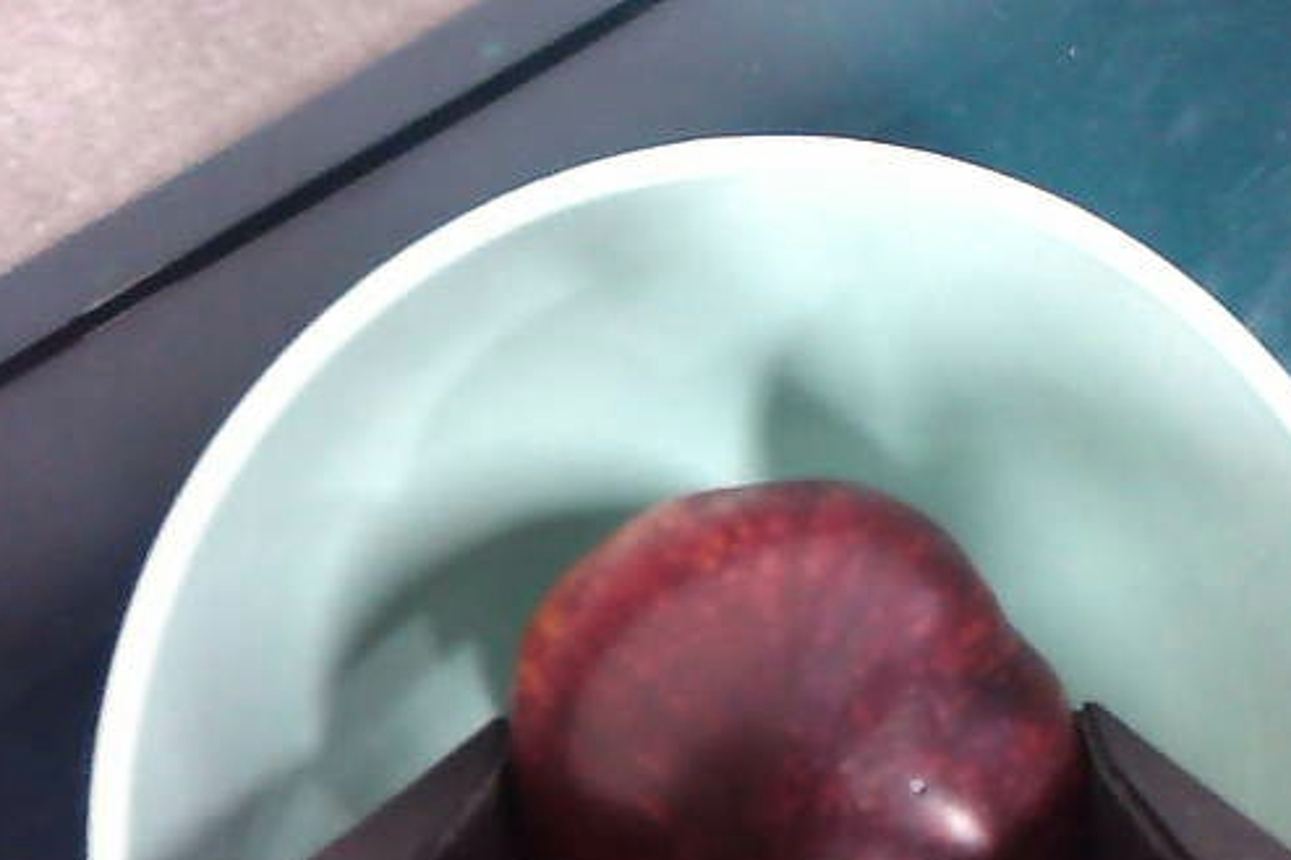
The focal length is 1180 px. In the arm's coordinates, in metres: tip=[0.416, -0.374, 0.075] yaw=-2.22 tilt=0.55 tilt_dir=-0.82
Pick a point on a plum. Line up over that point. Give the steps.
Plum: pixel (798, 775)
Spot straight below the gripper: (813, 747)
Gap right in the picture ≈ -0.004 m
Gap up in the picture ≈ -0.001 m
Picture right, in the arm's axes = (cos(yaw), sin(yaw)) = (cos(-2.22), sin(-2.22)) = (-0.605, -0.797)
Picture up, in the arm's axes = (-sin(yaw), cos(yaw)) = (0.797, -0.605)
Move = gap right × picture right + gap up × picture up = -0.004 × (-0.605, -0.797) + (-0.001) × (0.797, -0.605) = (0.002, 0.004) m
Target = tip + move = (0.416, -0.374) + (0.002, 0.004) = (0.418, -0.370) m
Distance to move = √(0.002² + 0.004²) = 0.004 m
Lined up already (within 0.02 m)? 0.004 < 0.02, so yes
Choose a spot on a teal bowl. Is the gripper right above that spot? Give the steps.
Teal bowl: pixel (994, 356)
Spot straight below the gripper: (813, 747)
Gap right in the picture ≈ 0.021 m
Gap up in the picture ≈ 0.044 m
Picture right, in the arm's axes = (cos(yaw), sin(yaw)) = (cos(-2.22), sin(-2.22)) = (-0.605, -0.797)
Picture up, in the arm's axes = (-sin(yaw), cos(yaw)) = (0.797, -0.605)
Move = gap right × picture right + gap up × picture up = 0.021 × (-0.605, -0.797) + 0.044 × (0.797, -0.605) = (0.022, -0.043) m
Target = tip + move = (0.416, -0.374) + (0.022, -0.043) = (0.438, -0.417) m
Distance to move = √(0.022² + (-0.043)²) = 0.048 m
Lined up (within 0.02 m)? 0.048 ≥ 0.02, so no
